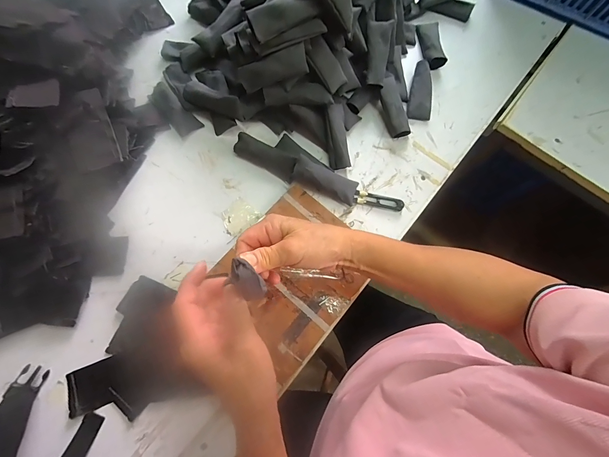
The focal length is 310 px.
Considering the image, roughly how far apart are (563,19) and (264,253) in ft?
2.596

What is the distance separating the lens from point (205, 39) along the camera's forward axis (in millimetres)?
504

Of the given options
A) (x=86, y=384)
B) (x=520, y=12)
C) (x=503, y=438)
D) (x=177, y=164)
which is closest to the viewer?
(x=503, y=438)

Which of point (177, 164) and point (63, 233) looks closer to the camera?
point (63, 233)

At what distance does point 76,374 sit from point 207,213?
0.268m

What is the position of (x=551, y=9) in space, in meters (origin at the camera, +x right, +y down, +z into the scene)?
(0.495, -0.439, 0.618)

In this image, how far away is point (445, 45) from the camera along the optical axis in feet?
1.905

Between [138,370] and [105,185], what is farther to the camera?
[105,185]

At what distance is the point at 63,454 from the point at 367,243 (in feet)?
1.448

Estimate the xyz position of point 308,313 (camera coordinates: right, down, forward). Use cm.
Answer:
(0.6, 11.8, 42.6)

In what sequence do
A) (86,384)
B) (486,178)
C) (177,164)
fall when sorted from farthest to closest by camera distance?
(486,178), (177,164), (86,384)

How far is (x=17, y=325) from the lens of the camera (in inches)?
15.69

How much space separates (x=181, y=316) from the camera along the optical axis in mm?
237

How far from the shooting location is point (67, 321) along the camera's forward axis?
41.0 centimetres

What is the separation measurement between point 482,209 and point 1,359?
41.97 inches

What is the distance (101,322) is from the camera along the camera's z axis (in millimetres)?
421

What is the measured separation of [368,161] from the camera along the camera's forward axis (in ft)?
1.686

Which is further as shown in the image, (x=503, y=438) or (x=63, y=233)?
(x=63, y=233)

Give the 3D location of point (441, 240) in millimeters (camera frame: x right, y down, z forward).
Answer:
(476, 40, 1069)

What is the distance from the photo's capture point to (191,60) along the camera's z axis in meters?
0.534

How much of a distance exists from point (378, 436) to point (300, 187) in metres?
0.334

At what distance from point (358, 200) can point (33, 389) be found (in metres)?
0.504

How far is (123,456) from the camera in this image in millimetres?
379
